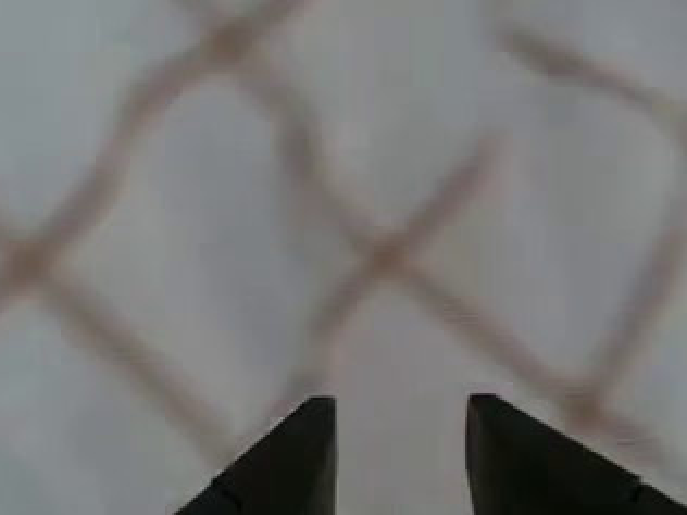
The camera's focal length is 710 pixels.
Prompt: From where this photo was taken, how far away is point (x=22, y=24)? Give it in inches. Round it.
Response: 5 inches

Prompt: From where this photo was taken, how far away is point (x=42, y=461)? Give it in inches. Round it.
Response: 5 inches

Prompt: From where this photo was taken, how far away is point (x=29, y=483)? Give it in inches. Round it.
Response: 5 inches

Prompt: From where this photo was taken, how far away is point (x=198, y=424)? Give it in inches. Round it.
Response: 5 inches

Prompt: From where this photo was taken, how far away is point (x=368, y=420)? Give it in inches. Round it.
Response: 6 inches

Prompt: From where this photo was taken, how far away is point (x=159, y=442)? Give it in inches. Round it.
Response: 5 inches

